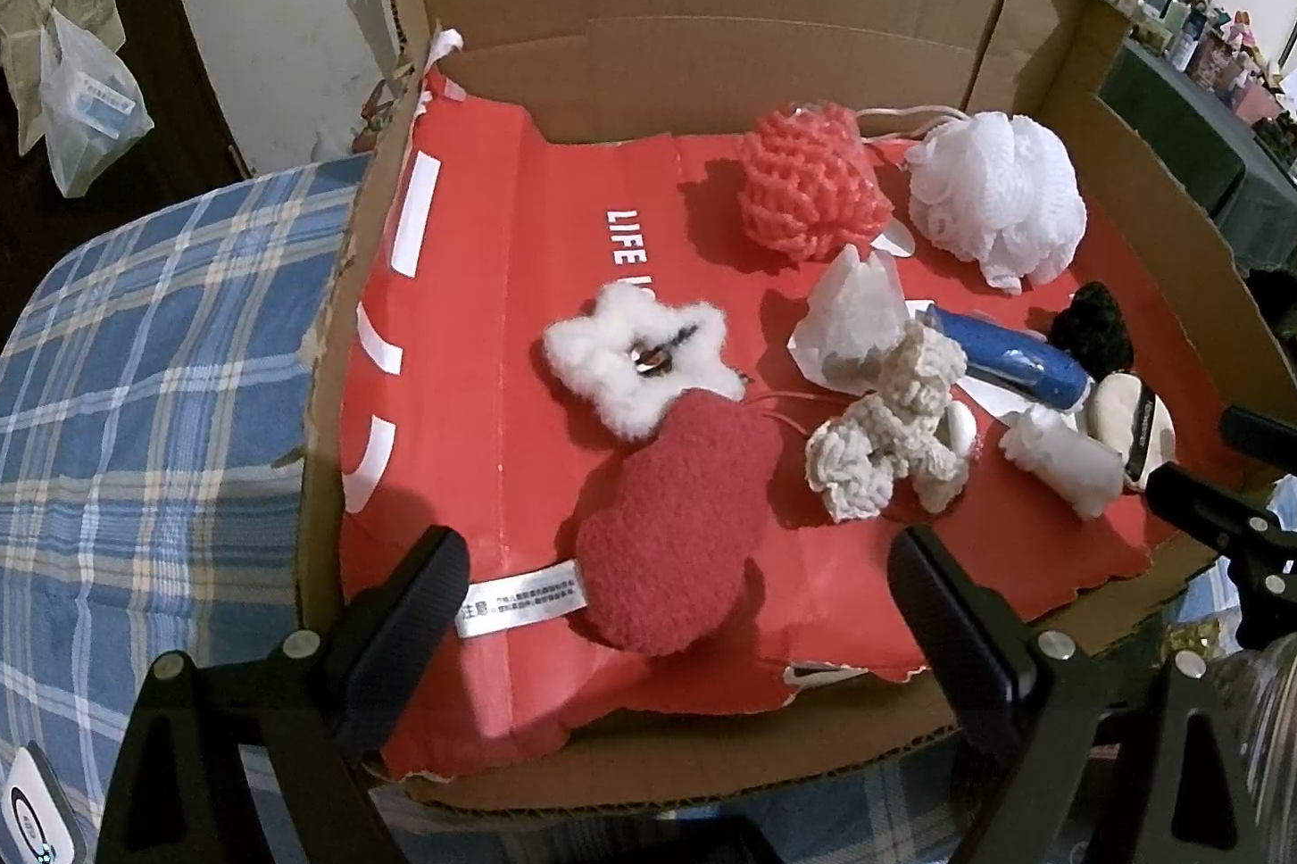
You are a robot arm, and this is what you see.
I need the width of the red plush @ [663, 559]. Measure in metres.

About 0.039 metres.

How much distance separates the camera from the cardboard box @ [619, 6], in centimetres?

About 19.4 centimetres.

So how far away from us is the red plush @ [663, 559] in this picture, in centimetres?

About 12.7 centimetres.

